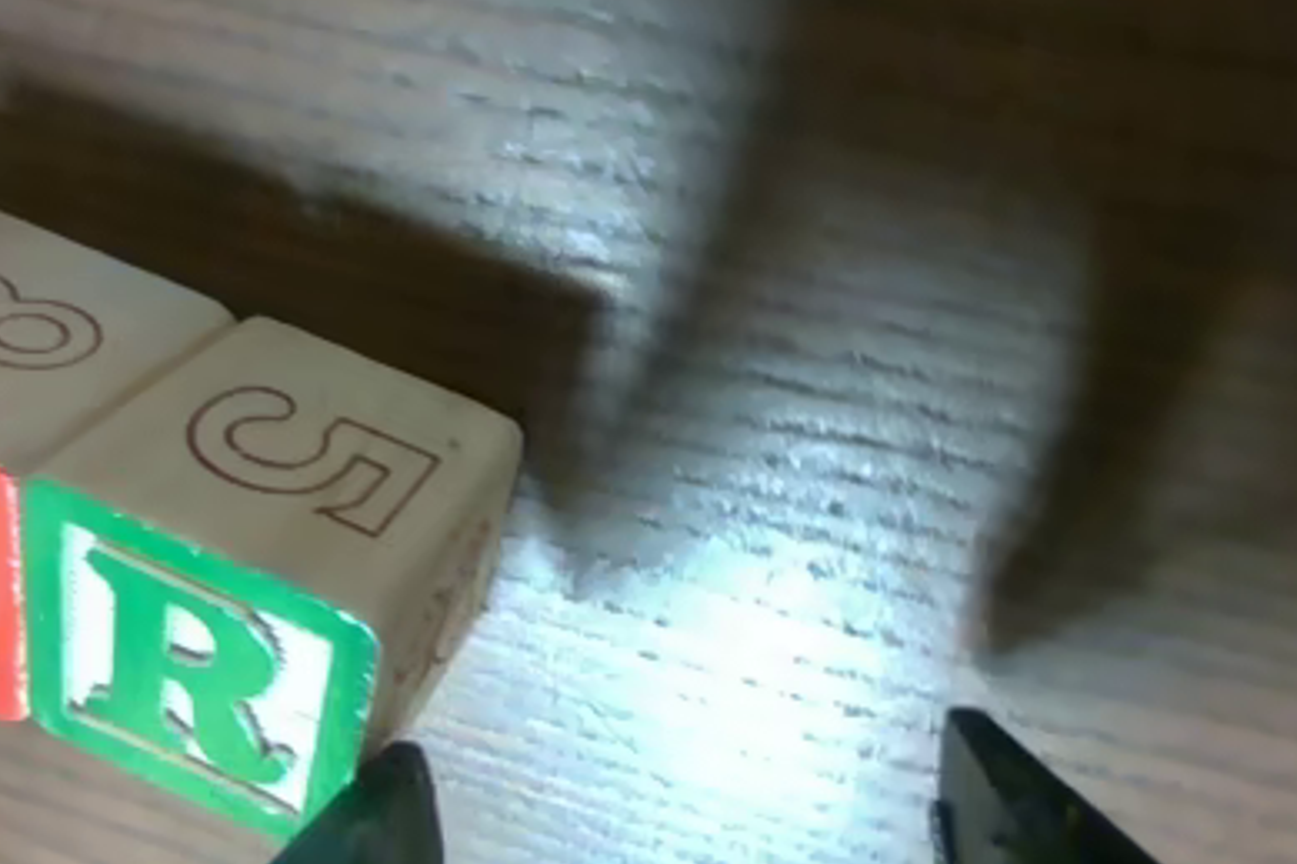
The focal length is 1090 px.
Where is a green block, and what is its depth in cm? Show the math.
Pixel: (205, 675)
Endpoints: (29, 599), (358, 744)
Apparent span = √((358 − 29)² + (744 − 599)²) = 360 px
Physical span ≈ 2.8 cm
Distance from the camera = focal length × physical span / apparent span = 1090 × 2.8 / 360 = 8.5 cm
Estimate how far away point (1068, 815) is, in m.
0.072
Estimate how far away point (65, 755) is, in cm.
15.0
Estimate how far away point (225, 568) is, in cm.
7.8
